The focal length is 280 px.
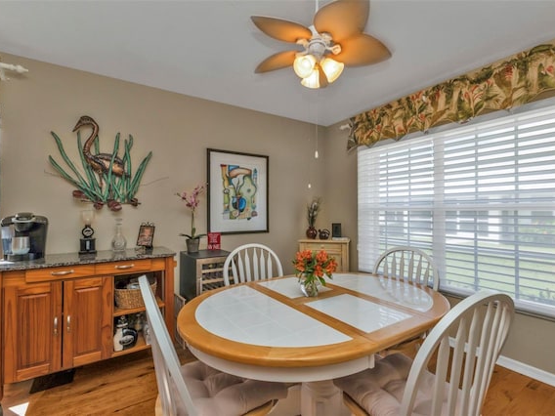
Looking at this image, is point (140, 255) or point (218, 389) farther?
point (140, 255)

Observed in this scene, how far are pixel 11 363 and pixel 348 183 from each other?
341cm

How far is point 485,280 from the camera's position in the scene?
2283 mm

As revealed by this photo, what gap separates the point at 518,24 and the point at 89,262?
11.1ft

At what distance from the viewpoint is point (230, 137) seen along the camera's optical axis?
3.22 meters

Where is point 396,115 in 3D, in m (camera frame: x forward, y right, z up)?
(2.90, 1.24, 0.96)

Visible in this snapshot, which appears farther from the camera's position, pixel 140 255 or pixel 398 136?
pixel 398 136

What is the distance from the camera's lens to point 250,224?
3.34m

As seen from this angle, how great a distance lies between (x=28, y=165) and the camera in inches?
90.9

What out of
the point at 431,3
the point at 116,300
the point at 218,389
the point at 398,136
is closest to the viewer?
the point at 218,389

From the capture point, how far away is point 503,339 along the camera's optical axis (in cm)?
106

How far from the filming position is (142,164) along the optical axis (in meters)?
2.72

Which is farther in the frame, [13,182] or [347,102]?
[347,102]

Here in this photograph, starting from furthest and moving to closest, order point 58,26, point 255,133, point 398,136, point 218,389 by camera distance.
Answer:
point 255,133, point 398,136, point 58,26, point 218,389

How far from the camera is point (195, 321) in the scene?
1310 millimetres

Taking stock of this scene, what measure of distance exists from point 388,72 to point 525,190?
56.3 inches

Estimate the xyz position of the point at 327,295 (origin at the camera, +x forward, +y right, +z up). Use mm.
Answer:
(1683, 304, -524)

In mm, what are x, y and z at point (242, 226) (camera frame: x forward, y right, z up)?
(3286, -398, -209)

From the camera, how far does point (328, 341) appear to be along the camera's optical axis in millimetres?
1111

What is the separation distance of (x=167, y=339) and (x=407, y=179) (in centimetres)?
270

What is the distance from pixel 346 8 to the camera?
1274 mm

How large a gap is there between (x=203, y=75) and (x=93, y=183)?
4.45 feet

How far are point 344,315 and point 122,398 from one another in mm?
1641
